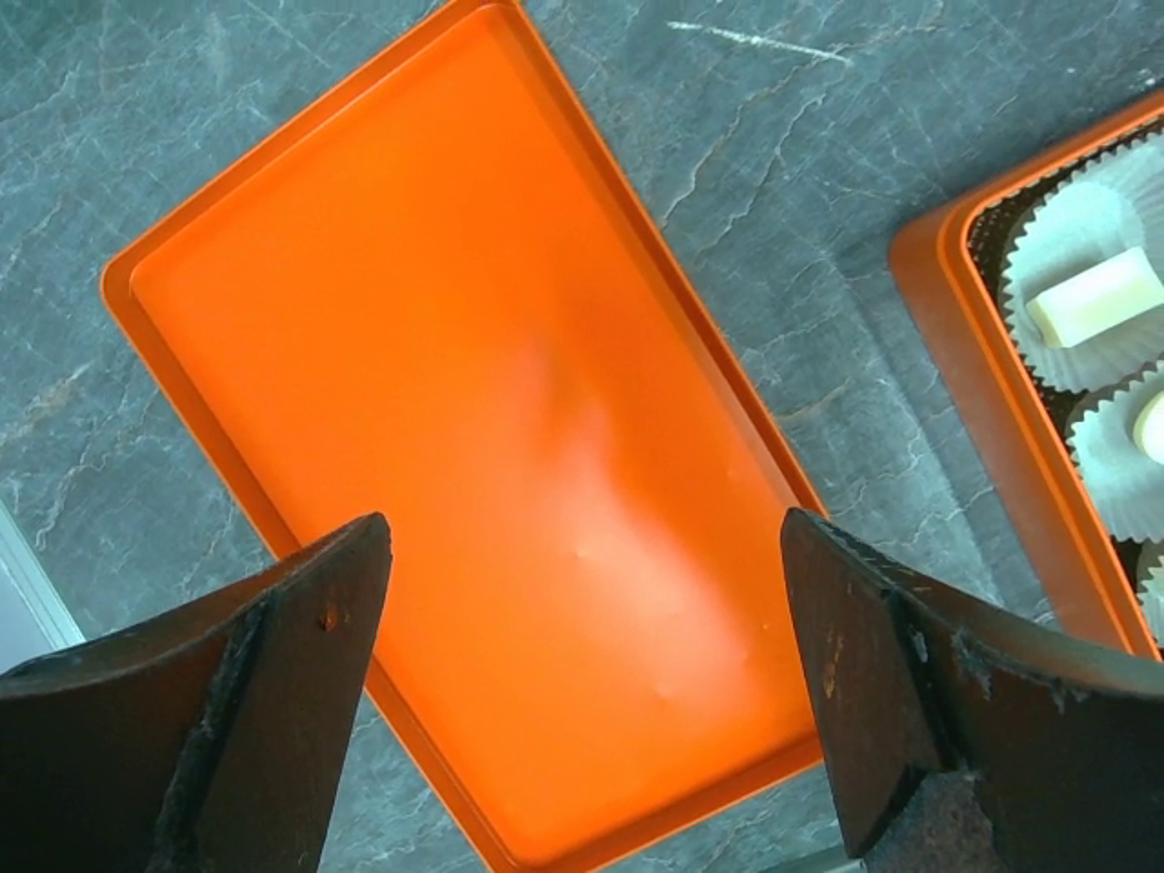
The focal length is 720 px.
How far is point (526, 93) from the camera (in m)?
0.268
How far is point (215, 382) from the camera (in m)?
0.299
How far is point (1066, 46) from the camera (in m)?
0.248
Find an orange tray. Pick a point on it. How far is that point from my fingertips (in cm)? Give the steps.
Where the fingertips would meet: at (584, 529), depth ≈ 14.9 cm
Orange tray: at (422, 313), depth ≈ 28.6 cm
Forward = object depth - fingertip depth = 28.6 - 14.9 = 13.7 cm
Right of the fingertips ≈ -6.6 cm
Down from the fingertips ≈ -6.9 cm
Straight-line distance = √(forward² + right² + down²) = √(13.7² + (-6.6)² + (-6.9)²) = 16.7 cm
